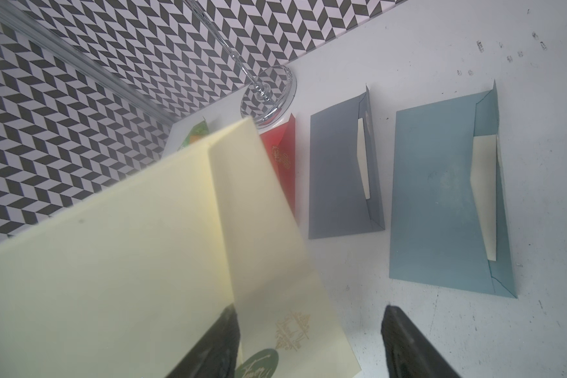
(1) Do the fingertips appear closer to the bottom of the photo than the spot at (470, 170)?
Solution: yes
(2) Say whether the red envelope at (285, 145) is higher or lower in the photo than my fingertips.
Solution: higher
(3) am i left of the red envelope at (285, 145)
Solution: no
